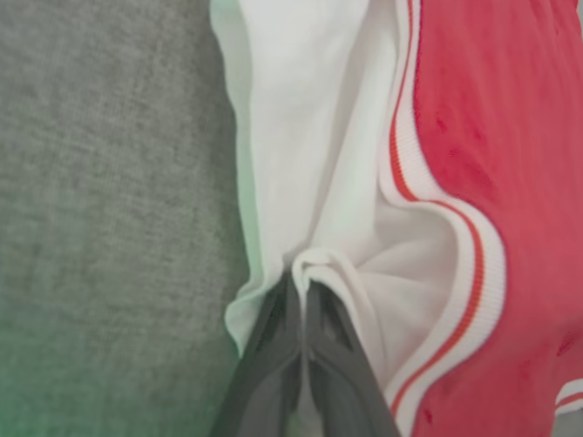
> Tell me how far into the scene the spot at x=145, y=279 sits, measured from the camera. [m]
0.077
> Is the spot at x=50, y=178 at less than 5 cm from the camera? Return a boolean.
false
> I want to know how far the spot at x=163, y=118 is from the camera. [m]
0.081
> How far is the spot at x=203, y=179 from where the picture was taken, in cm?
8.6
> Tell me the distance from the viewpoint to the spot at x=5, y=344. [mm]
63
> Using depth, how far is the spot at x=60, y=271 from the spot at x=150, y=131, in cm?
2.9
